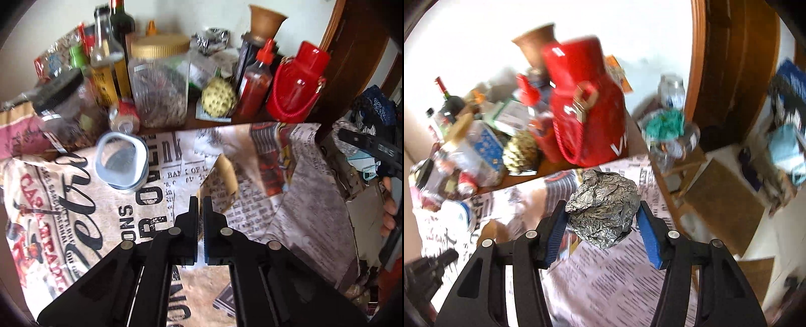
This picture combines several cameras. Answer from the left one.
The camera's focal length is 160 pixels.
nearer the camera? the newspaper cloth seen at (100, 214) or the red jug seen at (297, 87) newspaper cloth
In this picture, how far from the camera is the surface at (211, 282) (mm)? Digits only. 152
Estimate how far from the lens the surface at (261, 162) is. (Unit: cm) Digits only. 25.4
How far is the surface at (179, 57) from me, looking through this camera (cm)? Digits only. 17.0
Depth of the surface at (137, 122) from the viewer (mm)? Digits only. 235
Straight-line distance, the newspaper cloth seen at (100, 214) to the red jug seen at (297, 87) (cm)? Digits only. 38.7
